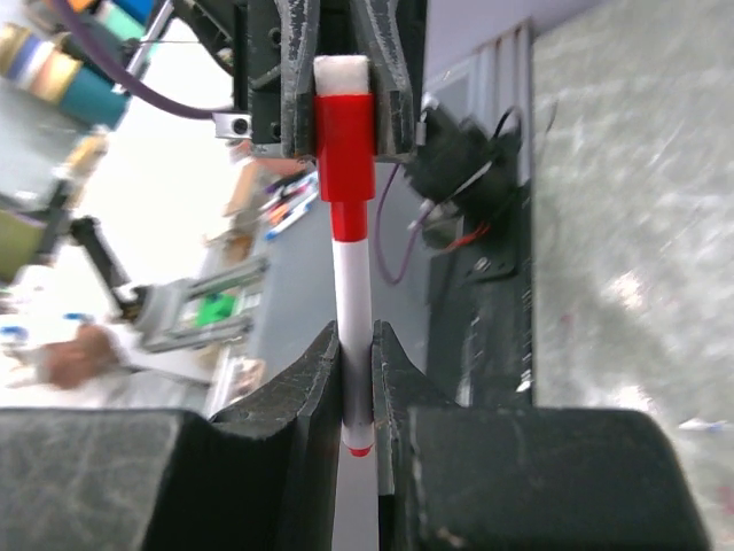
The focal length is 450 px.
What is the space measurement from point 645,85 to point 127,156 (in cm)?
233.6

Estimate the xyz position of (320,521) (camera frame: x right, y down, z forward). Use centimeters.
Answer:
(-1.1, 5.1, 9.2)

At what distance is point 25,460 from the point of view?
3.2cm

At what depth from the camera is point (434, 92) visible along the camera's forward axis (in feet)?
2.355

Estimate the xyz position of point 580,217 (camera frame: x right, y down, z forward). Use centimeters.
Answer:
(20.6, -5.6, 45.1)

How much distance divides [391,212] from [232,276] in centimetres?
38.2

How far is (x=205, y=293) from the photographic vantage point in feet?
3.127

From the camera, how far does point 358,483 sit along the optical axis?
0.494 metres

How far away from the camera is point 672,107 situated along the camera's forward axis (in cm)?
43.4

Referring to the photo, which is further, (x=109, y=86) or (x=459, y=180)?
(x=109, y=86)

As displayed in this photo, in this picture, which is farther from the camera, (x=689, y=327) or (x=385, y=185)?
(x=385, y=185)

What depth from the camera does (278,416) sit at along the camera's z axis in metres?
0.073

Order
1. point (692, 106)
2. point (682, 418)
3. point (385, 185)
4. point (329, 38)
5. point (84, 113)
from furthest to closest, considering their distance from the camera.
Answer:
point (84, 113), point (385, 185), point (692, 106), point (682, 418), point (329, 38)

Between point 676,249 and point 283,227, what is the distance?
632 mm

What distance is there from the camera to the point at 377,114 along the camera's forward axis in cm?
9.2

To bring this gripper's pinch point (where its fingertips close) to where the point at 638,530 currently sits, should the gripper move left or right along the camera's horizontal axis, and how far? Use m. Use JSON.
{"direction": "right", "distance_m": 0.022}

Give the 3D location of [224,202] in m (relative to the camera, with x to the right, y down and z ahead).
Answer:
(-0.789, -0.367, 2.344)

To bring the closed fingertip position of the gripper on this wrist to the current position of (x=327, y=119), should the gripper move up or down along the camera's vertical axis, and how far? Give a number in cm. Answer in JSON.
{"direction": "up", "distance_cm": 4.9}

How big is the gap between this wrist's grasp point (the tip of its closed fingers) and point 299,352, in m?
0.539

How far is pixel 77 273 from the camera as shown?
61.90 inches

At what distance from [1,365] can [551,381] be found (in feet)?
5.418

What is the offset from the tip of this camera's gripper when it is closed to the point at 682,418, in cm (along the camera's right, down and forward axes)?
(23.0, 8.8, 17.6)

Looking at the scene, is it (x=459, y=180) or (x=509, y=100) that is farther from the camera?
(x=509, y=100)

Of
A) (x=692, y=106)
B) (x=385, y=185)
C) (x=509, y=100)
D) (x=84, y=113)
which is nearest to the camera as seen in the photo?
(x=692, y=106)

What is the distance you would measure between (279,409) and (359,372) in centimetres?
4.5

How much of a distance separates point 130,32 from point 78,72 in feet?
1.526

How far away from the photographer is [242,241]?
2.322m
